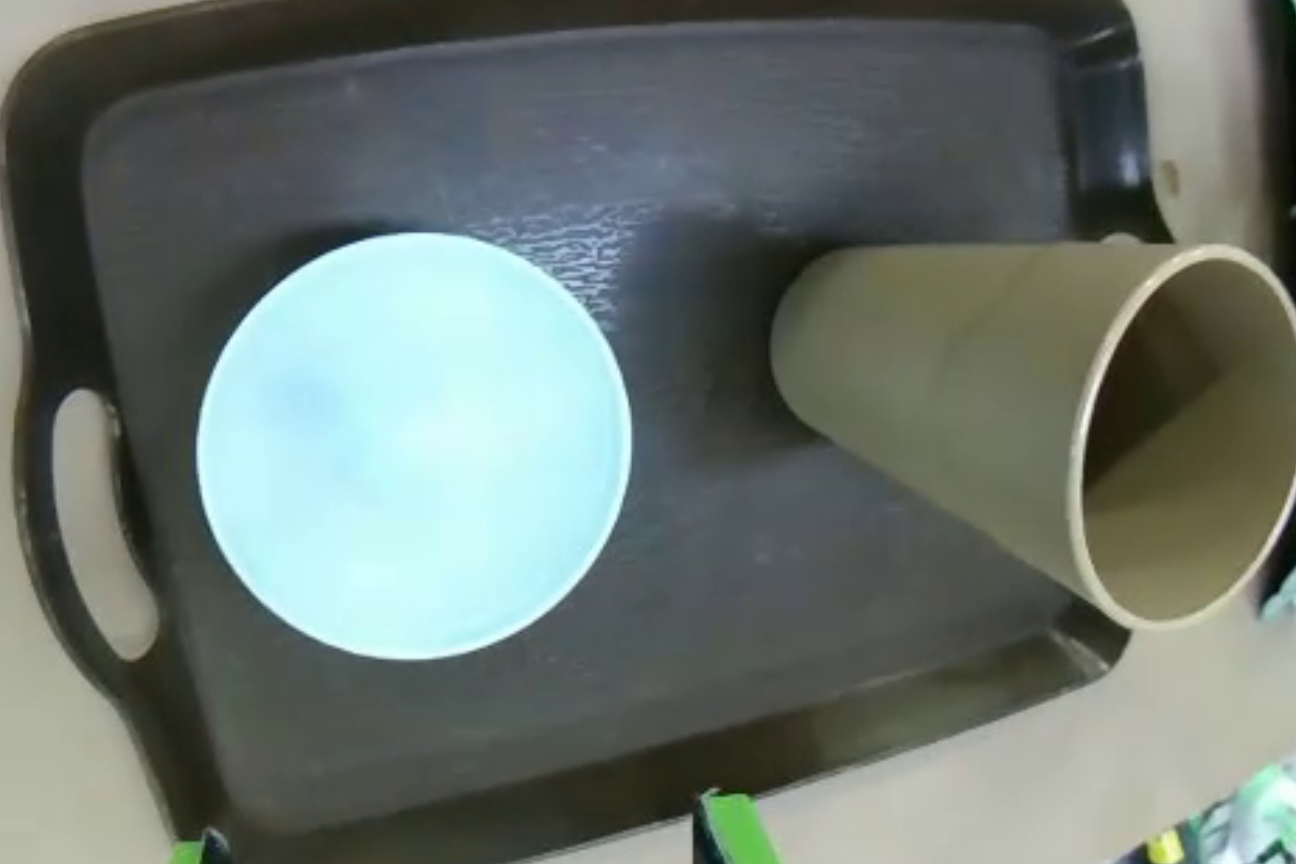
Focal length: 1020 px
Before I pick it up, is the bowl wider than 20 cm? Answer yes or no. -> No.
How far from the camera would you say the cup is? -> Approximately 18.4 cm.
Depth to the bowl, please. -> Approximately 26.9 cm.
